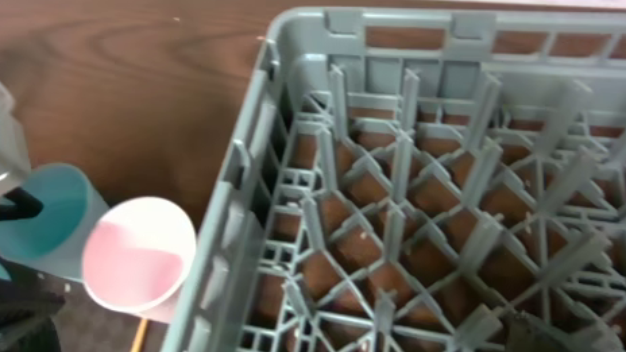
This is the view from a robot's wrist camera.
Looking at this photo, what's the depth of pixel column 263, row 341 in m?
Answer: Approx. 0.302 metres.
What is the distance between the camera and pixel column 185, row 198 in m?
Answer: Approx. 0.386 metres.
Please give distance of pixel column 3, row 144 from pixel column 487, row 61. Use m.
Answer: Approx. 0.326 metres.
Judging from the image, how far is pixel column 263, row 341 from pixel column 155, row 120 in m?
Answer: Approx. 0.254 metres.
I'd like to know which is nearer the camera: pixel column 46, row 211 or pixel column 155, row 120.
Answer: Pixel column 46, row 211.
